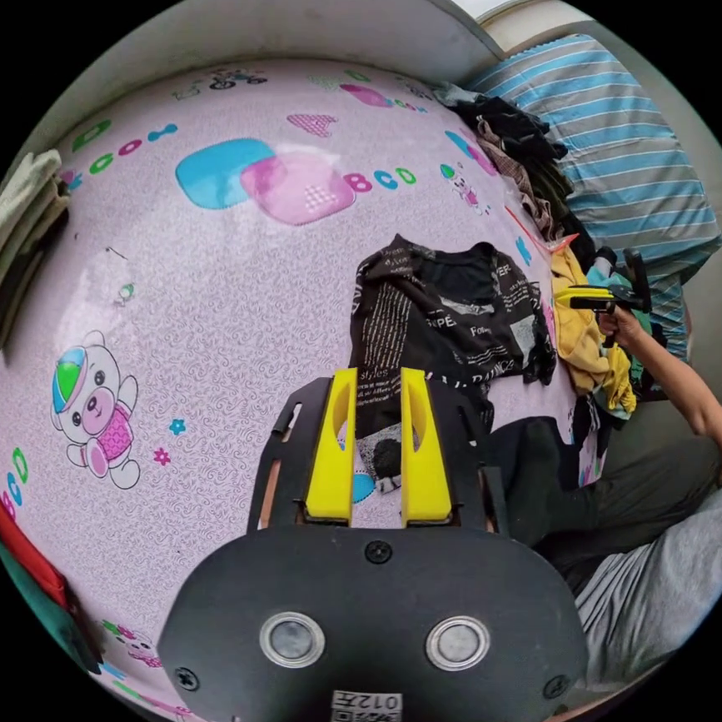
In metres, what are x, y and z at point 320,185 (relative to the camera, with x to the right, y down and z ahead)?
(-0.057, -0.235, 0.263)

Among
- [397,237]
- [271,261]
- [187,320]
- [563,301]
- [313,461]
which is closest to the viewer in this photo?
[313,461]

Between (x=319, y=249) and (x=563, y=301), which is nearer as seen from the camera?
(x=319, y=249)

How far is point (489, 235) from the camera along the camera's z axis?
0.419 m

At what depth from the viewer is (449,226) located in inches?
14.11

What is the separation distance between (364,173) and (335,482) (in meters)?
0.400

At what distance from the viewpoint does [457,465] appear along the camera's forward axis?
0.070 m

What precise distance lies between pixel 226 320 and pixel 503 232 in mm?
599

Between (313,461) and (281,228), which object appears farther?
(281,228)

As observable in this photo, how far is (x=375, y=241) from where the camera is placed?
285 millimetres

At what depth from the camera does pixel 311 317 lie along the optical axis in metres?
0.237

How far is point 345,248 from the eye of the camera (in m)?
0.265

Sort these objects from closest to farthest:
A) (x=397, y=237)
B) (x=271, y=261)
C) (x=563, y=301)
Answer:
(x=271, y=261) < (x=397, y=237) < (x=563, y=301)

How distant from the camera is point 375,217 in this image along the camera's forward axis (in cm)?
29.2

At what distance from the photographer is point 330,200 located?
26.6 centimetres

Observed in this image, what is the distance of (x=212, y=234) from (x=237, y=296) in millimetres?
82

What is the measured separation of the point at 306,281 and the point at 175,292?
0.444 feet

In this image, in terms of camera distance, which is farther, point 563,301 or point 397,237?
point 563,301

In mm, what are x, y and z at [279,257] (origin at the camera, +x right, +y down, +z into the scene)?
(-87, -110, 230)

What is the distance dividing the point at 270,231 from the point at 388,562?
288 mm

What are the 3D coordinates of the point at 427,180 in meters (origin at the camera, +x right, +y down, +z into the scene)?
(0.121, -0.346, 0.361)

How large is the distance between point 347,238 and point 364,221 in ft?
0.142

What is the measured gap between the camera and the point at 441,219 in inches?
13.92
